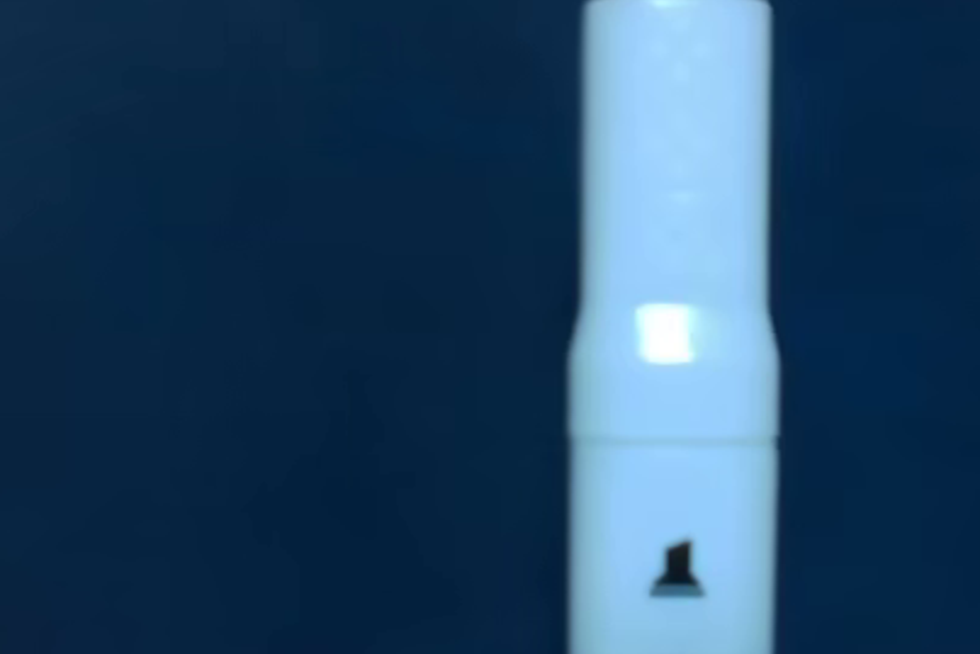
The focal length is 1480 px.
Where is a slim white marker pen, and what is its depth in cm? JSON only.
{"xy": [672, 365], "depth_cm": 10.2}
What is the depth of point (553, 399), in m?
0.154
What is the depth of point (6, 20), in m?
0.141
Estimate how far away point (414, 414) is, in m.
0.153
